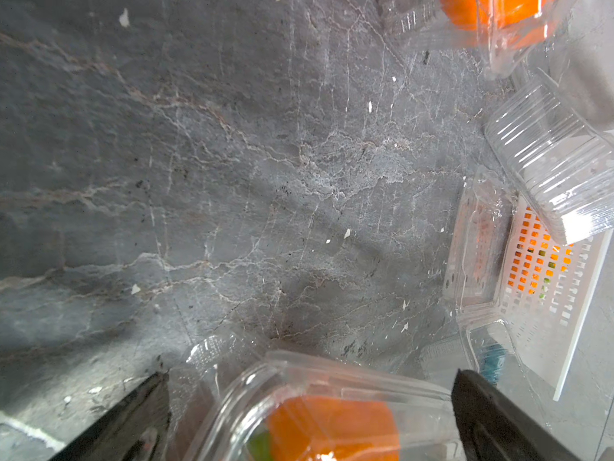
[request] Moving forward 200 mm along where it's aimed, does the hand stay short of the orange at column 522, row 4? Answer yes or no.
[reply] no
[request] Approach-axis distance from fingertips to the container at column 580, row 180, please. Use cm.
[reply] 15.4 cm
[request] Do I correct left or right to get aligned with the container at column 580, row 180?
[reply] right
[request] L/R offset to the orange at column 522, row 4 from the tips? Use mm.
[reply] 88 mm to the right
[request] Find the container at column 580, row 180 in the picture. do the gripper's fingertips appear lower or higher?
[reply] lower
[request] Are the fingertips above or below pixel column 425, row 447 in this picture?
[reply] above
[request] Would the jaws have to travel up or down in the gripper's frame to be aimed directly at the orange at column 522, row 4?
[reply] up
